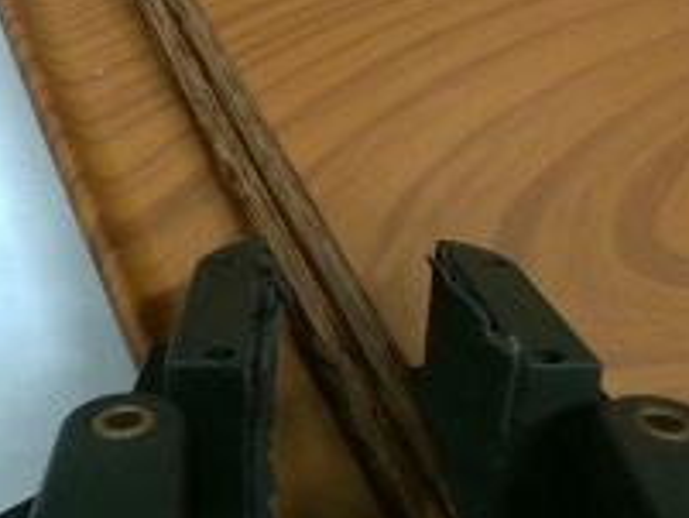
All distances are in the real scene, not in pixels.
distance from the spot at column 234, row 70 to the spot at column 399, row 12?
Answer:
Close to 36 millimeters.
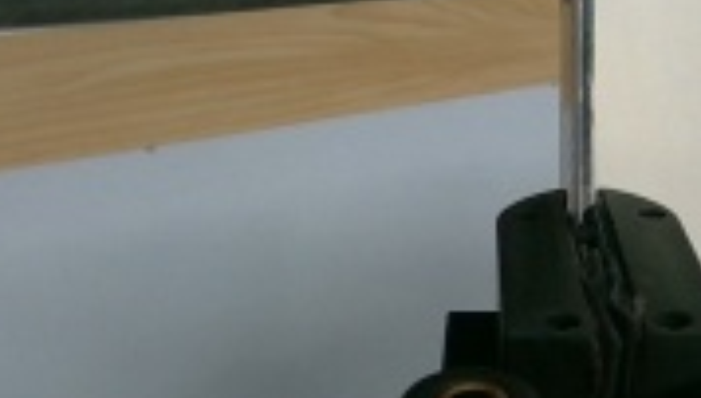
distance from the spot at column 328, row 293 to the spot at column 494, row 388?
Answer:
Close to 258 millimeters.
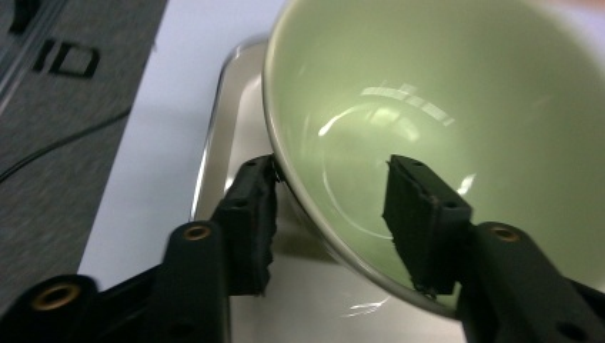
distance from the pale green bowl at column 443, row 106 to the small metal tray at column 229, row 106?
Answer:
Close to 101 millimeters.
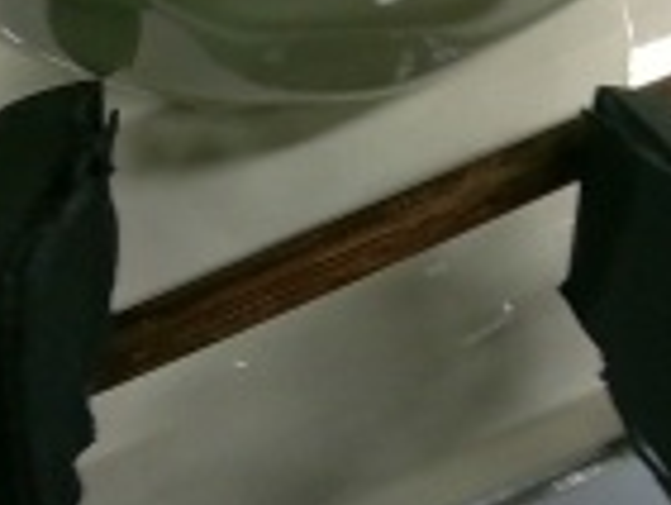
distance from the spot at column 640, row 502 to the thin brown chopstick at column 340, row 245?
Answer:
Close to 47 millimeters.
